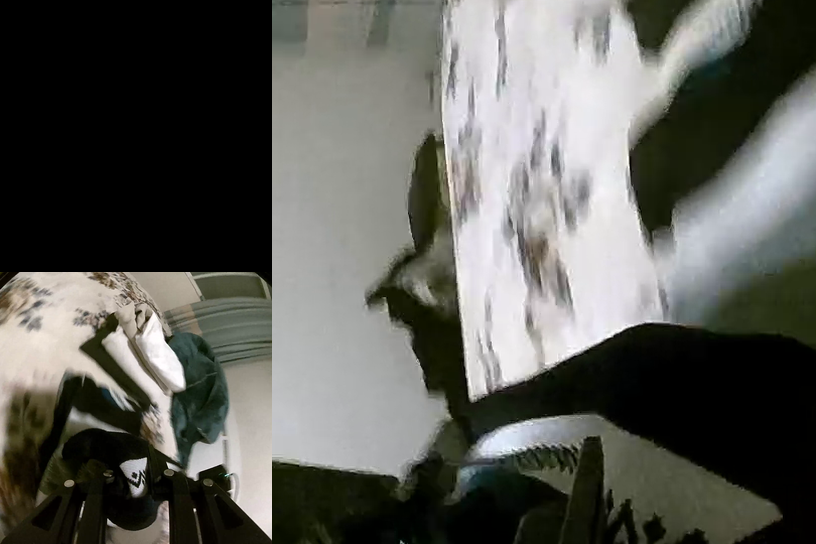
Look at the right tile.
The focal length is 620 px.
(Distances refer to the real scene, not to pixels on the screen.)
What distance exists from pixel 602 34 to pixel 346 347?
1.547m

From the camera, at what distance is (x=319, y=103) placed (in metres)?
1.996

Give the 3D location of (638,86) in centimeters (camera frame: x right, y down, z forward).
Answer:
(6.5, -13.4, 43.2)

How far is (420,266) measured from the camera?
170.3cm

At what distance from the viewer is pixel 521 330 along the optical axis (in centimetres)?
70.3

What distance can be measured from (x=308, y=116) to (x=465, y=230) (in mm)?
1298

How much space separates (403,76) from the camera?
2.096 m

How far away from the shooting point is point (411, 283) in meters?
1.677

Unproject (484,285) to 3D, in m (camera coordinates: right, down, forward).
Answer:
(-0.081, 0.018, 0.854)

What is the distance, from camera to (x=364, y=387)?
1823 millimetres

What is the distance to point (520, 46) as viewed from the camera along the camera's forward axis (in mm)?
701

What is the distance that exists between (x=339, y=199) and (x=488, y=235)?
4.115ft

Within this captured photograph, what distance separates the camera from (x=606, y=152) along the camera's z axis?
48.9 centimetres

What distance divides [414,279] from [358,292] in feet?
0.974

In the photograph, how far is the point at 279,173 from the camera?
1903 millimetres

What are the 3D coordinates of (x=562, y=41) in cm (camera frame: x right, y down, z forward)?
(1.3, -22.2, 57.6)
